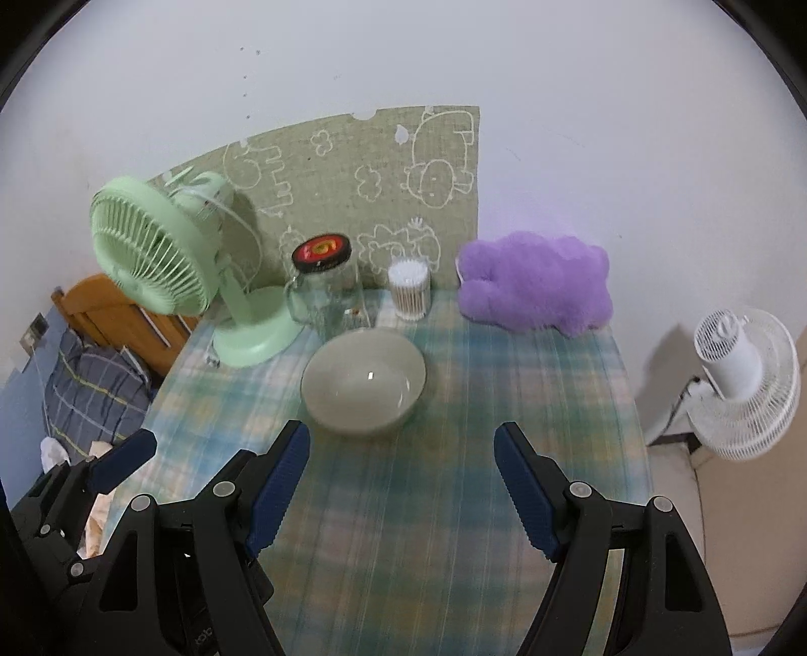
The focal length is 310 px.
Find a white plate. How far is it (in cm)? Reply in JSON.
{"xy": [362, 383], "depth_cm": 34.8}
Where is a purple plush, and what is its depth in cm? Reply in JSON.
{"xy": [525, 281], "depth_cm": 36.5}
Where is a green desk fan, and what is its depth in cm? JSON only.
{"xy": [158, 244], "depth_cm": 22.0}
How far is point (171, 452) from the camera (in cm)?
32.8
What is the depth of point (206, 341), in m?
0.468
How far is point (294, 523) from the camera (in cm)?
27.0
